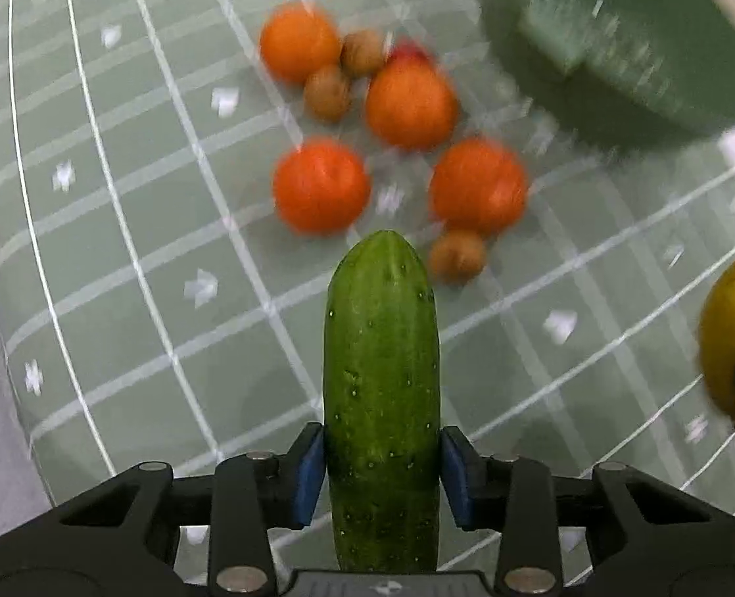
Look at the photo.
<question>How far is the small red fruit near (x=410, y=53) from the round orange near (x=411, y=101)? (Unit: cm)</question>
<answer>4.5 cm</answer>
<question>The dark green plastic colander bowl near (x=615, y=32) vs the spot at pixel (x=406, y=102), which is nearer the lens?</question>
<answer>the spot at pixel (x=406, y=102)</answer>
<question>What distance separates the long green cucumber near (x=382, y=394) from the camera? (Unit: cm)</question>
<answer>12.4 cm</answer>
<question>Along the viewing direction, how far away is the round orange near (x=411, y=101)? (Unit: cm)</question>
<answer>21.6 cm</answer>
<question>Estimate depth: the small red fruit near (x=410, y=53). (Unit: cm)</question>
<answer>23.8 cm</answer>
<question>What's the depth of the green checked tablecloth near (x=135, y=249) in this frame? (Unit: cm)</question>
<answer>21.9 cm</answer>
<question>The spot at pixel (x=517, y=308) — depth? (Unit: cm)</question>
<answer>23.4 cm</answer>
